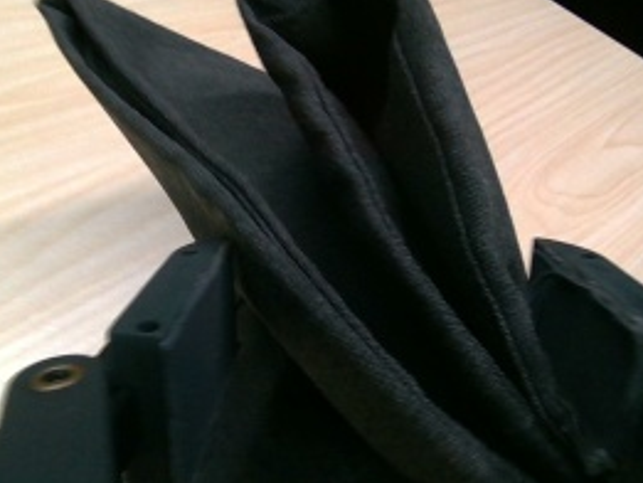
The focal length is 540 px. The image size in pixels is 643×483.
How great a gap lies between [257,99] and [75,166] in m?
0.107

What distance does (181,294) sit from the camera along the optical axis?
7.9cm

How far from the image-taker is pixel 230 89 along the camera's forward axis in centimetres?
14.6

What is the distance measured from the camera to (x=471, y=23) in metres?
0.377

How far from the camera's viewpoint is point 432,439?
8.7 centimetres

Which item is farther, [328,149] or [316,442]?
[316,442]

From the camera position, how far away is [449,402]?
93 mm

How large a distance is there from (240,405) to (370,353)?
0.221ft

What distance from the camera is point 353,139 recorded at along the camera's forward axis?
0.106 metres

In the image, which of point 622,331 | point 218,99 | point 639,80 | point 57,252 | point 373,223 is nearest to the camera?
point 622,331

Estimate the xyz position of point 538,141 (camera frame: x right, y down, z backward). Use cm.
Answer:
(12.4, -5.7, -30.2)

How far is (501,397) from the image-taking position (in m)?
0.087

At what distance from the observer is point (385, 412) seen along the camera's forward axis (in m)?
0.090

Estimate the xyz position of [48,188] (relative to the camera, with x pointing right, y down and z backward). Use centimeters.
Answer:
(-10.4, -2.0, -20.6)

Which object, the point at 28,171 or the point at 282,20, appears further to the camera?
the point at 28,171

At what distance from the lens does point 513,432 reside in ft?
0.282

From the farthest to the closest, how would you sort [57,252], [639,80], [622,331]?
[639,80], [57,252], [622,331]

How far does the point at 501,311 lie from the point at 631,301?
1.9 centimetres

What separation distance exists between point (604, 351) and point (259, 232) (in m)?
0.059

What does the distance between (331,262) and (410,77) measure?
3.7cm

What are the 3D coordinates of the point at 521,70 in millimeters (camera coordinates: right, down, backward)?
(132, -113, -351)

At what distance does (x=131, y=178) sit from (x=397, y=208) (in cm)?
14.9

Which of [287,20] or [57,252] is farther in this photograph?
[57,252]
